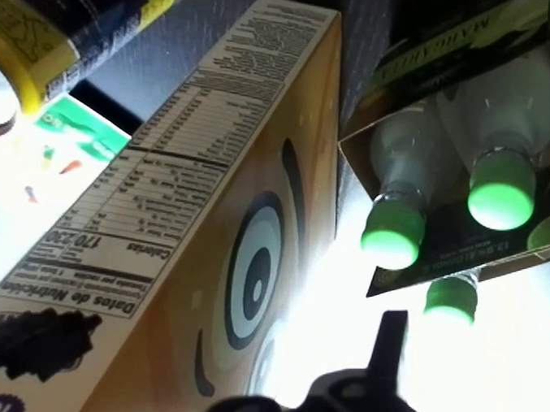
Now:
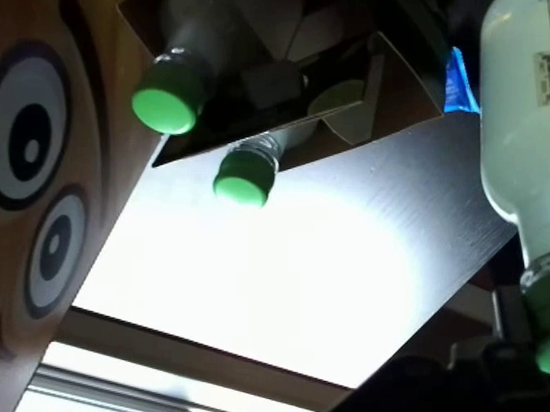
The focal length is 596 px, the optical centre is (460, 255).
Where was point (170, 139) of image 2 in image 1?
[378, 270]
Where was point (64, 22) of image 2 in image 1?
[284, 166]
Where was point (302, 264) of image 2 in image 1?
[456, 357]
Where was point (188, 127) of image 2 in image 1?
[410, 263]
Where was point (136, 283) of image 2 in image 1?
[297, 377]
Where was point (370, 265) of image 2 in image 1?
[524, 357]
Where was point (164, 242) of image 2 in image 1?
[326, 339]
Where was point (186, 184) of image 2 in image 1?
[351, 285]
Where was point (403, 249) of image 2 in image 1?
out of view
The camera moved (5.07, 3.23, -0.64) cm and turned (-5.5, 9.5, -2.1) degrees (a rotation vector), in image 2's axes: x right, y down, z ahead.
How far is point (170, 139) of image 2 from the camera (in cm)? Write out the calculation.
In image 1: (378, 270)
Lens distortion: small
Corrected for the turn = (378, 270) rotated by (5.5, -9.5, 2.1) degrees = (274, 207)
Disparity in x = 274 - 170 = 104 px
Pixels from centre = 274 - 460 = -186 px
Depth = (focal length * move right - pixels from centre * move ahead) / disparity = (596 * 5.07 - (-186) * (-0.64)) / 104 = (3021.72 - 119.04) / 104 = 2902.68 / 104 = 27.9 cm
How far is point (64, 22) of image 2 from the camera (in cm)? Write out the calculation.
In image 1: (284, 166)
Lens distortion: small
Corrected for the turn = (284, 166) rotated by (5.5, -9.5, 2.1) degrees = (170, 89)
Disparity in x = 170 - 64 = 106 px
Pixels from centre = 170 - 460 = -290 px
Depth = (focal length * move right - pixels from centre * move ahead) / disparity = (596 * 5.07 - (-290) * (-0.64)) / 106 = (3021.72 - 185.6) / 106 = 2836.12 / 106 = 26.8 cm
